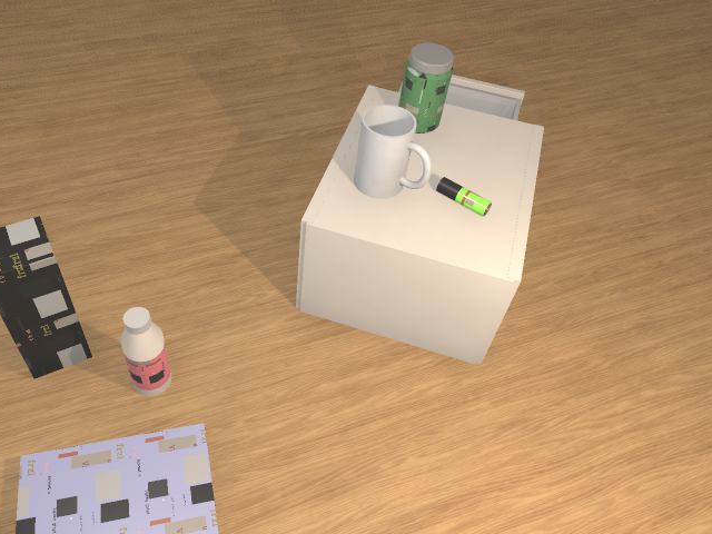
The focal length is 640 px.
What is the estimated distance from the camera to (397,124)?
80.8 cm

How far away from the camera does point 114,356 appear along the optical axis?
2.726ft

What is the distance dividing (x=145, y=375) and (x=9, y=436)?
0.18 m

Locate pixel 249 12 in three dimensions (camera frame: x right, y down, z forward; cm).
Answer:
(-24.5, -58.7, 145.6)

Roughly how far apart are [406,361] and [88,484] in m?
0.43

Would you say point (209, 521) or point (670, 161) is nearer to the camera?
point (209, 521)

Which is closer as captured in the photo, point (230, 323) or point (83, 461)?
point (83, 461)

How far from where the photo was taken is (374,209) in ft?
2.66

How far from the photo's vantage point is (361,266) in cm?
80.9

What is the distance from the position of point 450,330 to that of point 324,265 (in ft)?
0.62

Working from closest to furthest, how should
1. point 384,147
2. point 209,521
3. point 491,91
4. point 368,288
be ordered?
point 209,521 → point 384,147 → point 368,288 → point 491,91

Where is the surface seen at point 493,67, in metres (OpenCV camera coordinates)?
(0.297, -0.433, 1.400)

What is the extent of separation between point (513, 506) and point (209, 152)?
750 millimetres

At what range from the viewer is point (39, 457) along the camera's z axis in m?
0.71

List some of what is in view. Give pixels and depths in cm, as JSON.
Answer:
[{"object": "battery", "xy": [464, 196], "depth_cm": 81.7}, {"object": "bottle", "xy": [145, 353], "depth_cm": 72.9}, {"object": "jar", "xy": [426, 83], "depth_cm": 85.5}, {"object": "mug", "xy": [387, 152], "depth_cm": 76.8}]

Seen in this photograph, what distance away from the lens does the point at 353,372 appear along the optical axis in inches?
33.80

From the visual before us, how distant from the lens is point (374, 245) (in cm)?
77.4

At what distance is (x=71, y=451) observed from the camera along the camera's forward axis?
0.72 m
